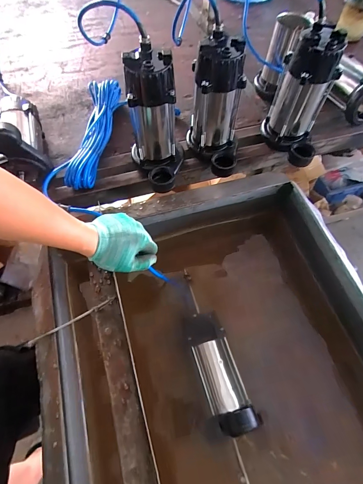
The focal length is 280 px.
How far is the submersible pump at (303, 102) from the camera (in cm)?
59.6
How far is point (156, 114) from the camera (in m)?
0.51
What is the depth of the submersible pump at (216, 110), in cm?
58.3
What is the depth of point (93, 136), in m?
0.67
